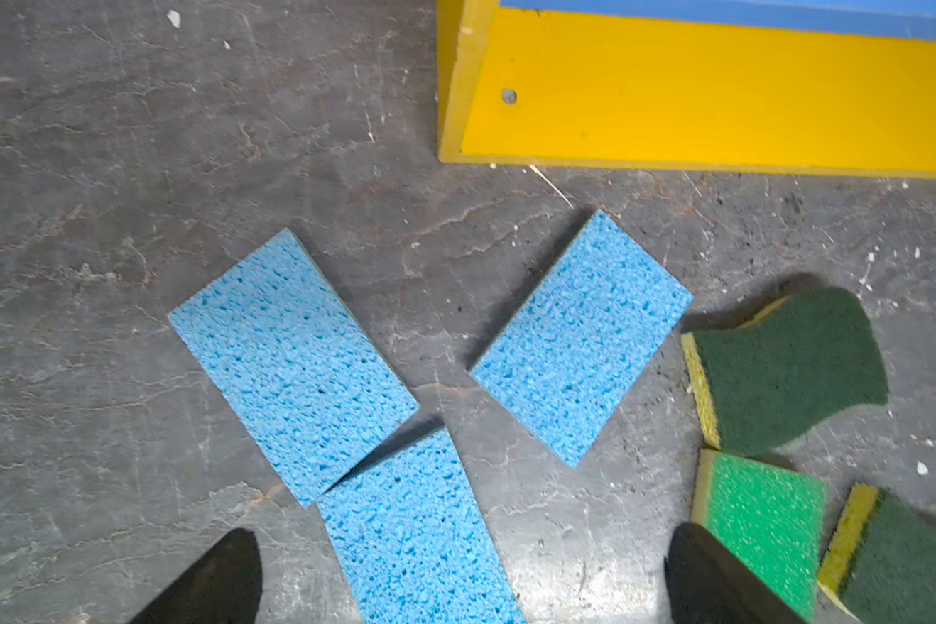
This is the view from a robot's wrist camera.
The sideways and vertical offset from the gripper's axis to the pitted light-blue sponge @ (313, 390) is 3.2 inches left and 2.8 inches down.
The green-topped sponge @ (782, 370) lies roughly 10.2 inches from the fingertips.
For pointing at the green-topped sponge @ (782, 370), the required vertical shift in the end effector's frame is down.
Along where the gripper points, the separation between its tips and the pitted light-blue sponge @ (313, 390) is 5.6 inches.
